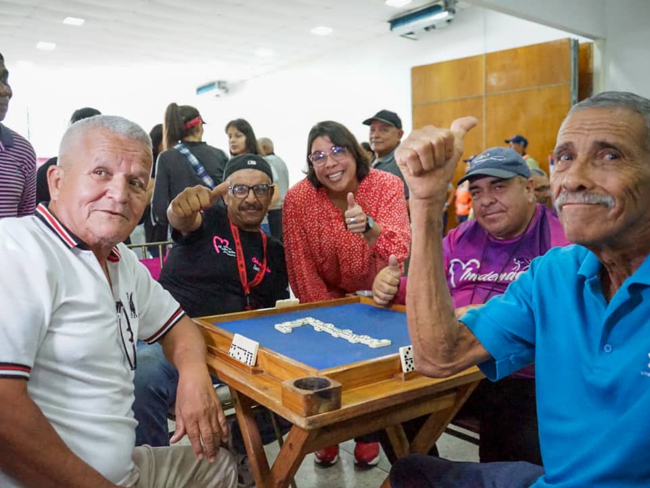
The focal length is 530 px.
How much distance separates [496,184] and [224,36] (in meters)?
7.46

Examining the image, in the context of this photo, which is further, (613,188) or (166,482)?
(166,482)

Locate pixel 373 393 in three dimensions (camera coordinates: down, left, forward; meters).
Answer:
(0.37, -0.12, 1.32)

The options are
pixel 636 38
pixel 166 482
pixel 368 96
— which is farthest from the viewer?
pixel 368 96

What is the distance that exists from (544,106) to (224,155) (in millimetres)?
4677

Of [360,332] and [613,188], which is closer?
[613,188]

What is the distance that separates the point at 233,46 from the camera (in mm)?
9116

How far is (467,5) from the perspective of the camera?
24.5ft

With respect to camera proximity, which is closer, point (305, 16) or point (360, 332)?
point (360, 332)

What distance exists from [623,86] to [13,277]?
684 cm

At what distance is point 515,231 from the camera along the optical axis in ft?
6.87

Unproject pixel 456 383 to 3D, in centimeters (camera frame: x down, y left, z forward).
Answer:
(37, -35, 143)

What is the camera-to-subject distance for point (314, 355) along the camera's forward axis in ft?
4.97

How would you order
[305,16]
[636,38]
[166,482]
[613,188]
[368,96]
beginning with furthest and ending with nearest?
1. [368,96]
2. [305,16]
3. [636,38]
4. [166,482]
5. [613,188]

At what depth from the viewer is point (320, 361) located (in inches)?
57.0

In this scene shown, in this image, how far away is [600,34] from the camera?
6315 millimetres

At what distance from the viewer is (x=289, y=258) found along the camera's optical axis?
102 inches

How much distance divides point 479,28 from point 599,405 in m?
7.32

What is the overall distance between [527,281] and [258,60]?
9861 mm

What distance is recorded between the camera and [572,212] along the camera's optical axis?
3.55ft

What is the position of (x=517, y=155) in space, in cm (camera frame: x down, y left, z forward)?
(-36, -77, 214)

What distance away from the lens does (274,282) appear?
254 cm

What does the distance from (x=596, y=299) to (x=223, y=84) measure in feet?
39.8
